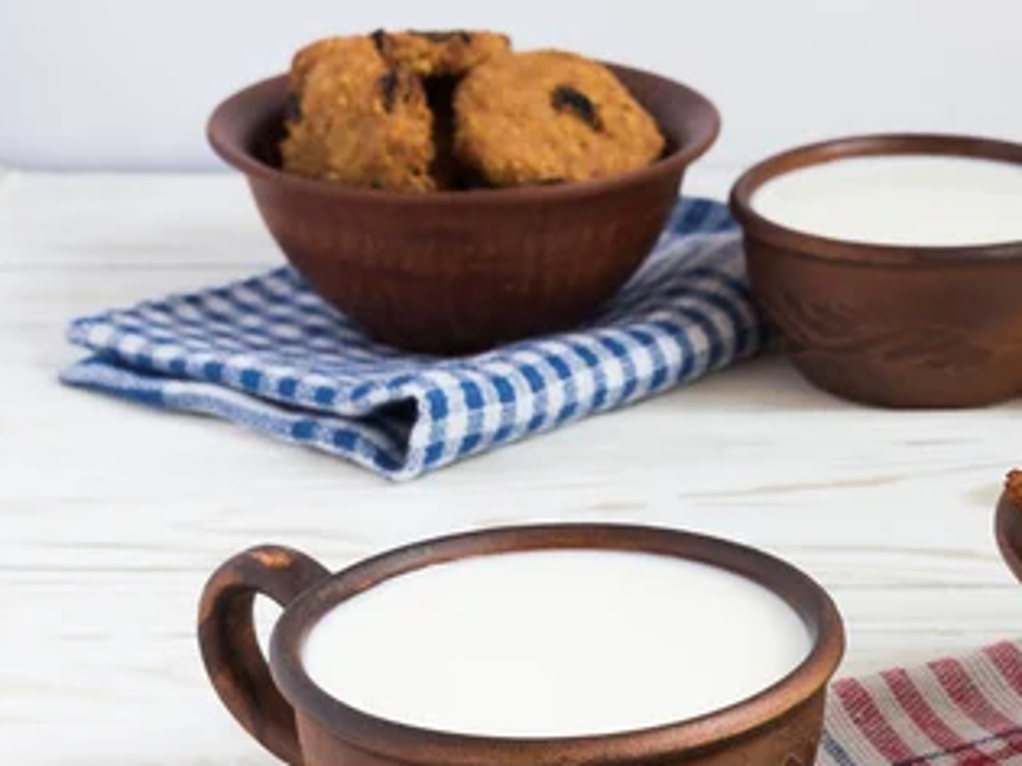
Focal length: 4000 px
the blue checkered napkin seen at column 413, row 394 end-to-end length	20.4 centimetres
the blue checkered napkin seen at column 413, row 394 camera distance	112.0 centimetres
